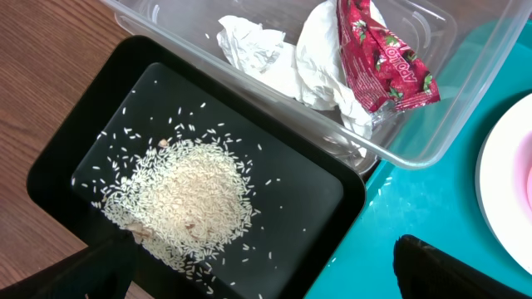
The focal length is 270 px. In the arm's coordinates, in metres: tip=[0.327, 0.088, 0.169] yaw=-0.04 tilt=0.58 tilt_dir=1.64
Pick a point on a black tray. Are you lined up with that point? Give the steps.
Black tray: pixel (307, 183)
Where the gripper would land: (278, 205)
Offset right in the image ≈ 0.028 m
Offset up in the image ≈ 0.023 m
Image right, in the arm's axes = (cos(yaw), sin(yaw)) = (cos(-0.04), sin(-0.04)) = (0.999, -0.040)
Image up, in the arm's axes = (-sin(yaw), cos(yaw)) = (0.040, 0.999)
Move = offset right · image right + offset up · image up = 0.028 · (0.999, -0.040) + 0.023 · (0.040, 0.999) = (0.029, 0.022) m
New position = tip + move = (0.327, 0.088) + (0.029, 0.022) = (0.356, 0.110) m
Length of the move = √(0.029² + 0.022²) = 0.036 m
Lined up (within 0.02 m)? 0.036 ≥ 0.02, so no
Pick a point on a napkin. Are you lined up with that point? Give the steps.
Napkin: pixel (258, 54)
Where the gripper would land: (278, 205)
Offset right in the image ≈ -0.015 m
Offset up in the image ≈ 0.125 m
Image right, in the arm's axes = (cos(yaw), sin(yaw)) = (cos(-0.04), sin(-0.04)) = (0.999, -0.040)
Image up, in the arm's axes = (-sin(yaw), cos(yaw)) = (0.040, 0.999)
Move = offset right · image right + offset up · image up = -0.015 · (0.999, -0.040) + 0.125 · (0.040, 0.999) = (-0.010, 0.125) m
New position = tip + move = (0.327, 0.088) + (-0.010, 0.125) = (0.317, 0.213) m
Length of the move = √((-0.010)² + 0.125²) = 0.125 m
Lined up (within 0.02 m)? 0.125 ≥ 0.02, so no
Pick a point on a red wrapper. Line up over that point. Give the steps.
Red wrapper: pixel (377, 57)
Where the gripper would land: (278, 205)
Offset right in the image ≈ 0.079 m
Offset up in the image ≈ 0.120 m
Image right, in the arm's axes = (cos(yaw), sin(yaw)) = (cos(-0.04), sin(-0.04)) = (0.999, -0.040)
Image up, in the arm's axes = (-sin(yaw), cos(yaw)) = (0.040, 0.999)
Move = offset right · image right + offset up · image up = 0.079 · (0.999, -0.040) + 0.120 · (0.040, 0.999) = (0.084, 0.117) m
New position = tip + move = (0.327, 0.088) + (0.084, 0.117) = (0.411, 0.205) m
Length of the move = √(0.084² + 0.117²) = 0.144 m
Lined up before the move (within 0.02 m)? 0.144 ≥ 0.02, so no
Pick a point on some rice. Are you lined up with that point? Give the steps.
Rice: pixel (183, 199)
Where the gripper would land: (278, 205)
Offset right in the image ≈ -0.096 m
Offset up in the image ≈ 0.004 m
Image right, in the arm's axes = (cos(yaw), sin(yaw)) = (cos(-0.04), sin(-0.04)) = (0.999, -0.040)
Image up, in the arm's axes = (-sin(yaw), cos(yaw)) = (0.040, 0.999)
Move = offset right · image right + offset up · image up = -0.096 · (0.999, -0.040) + 0.004 · (0.040, 0.999) = (-0.096, 0.008) m
New position = tip + move = (0.327, 0.088) + (-0.096, 0.008) = (0.231, 0.096) m
Length of the move = √((-0.096)² + 0.008²) = 0.096 m
Lined up (within 0.02 m)? 0.096 ≥ 0.02, so no
